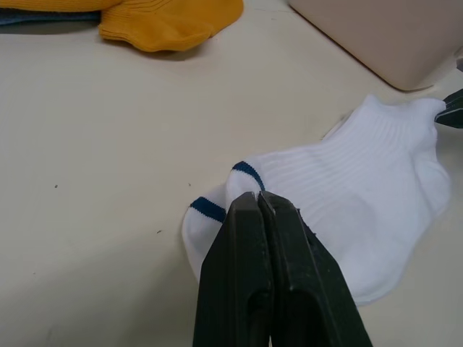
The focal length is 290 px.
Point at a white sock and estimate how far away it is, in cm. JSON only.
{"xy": [369, 188], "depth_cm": 16.5}
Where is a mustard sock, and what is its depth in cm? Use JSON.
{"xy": [155, 25], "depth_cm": 20.4}
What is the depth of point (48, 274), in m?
0.092
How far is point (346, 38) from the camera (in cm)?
35.0
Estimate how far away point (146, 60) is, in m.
0.195
